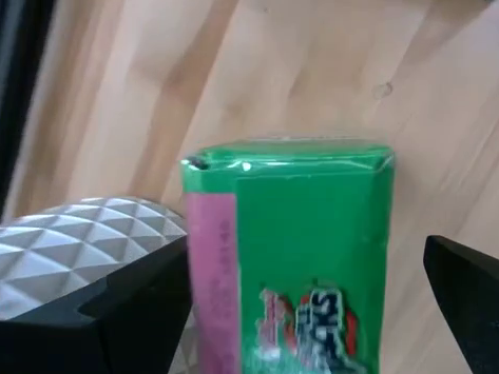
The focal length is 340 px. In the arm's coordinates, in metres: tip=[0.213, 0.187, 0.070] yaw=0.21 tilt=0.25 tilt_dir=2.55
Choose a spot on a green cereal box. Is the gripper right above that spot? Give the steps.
Green cereal box: at (294, 262)
Where the gripper would land: (317, 251)
Gap right in the picture: about -0.001 m
Gap up in the picture: about 0.013 m (measured in the arm's xy plane; from this camera angle, the point appears below the landing spot)
Picture right, in the arm's axes = (cos(yaw), sin(yaw)) = (cos(0.21), sin(0.21)) = (0.978, 0.208)
Picture up, in the arm's axes = (-sin(yaw), cos(yaw)) = (-0.208, 0.978)
Move = gap right * picture right + gap up * picture up = -0.001 * (0.978, 0.208) + 0.013 * (-0.208, 0.978) = (-0.004, 0.013) m
Goal = tip + move = (0.213, 0.187) + (-0.004, 0.013) = (0.209, 0.200) m
Distance to move = sqrt((-0.004)^2 + 0.013^2) = 0.014 m
Lined up (within 0.02 m)? 0.014 < 0.02, so yes
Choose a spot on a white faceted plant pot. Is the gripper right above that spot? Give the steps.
White faceted plant pot: at (52, 253)
Where the gripper would land: (317, 251)
Gap right in the picture: about -0.101 m
Gap up in the picture: about -0.007 m
Picture right, in the arm's axes = (cos(yaw), sin(yaw)) = (cos(0.21), sin(0.21)) = (0.978, 0.208)
Picture up, in the arm's axes = (-sin(yaw), cos(yaw)) = (-0.208, 0.978)
Move = gap right * picture right + gap up * picture up = -0.101 * (0.978, 0.208) + (-0.007) * (-0.208, 0.978) = (-0.097, -0.028) m
Goal = tip + move = (0.213, 0.187) + (-0.097, -0.028) = (0.116, 0.159) m
Distance to move = sqrt((-0.097)^2 + (-0.028)^2) = 0.101 m
Lined up (within 0.02 m)? 0.101 >= 0.02, so no
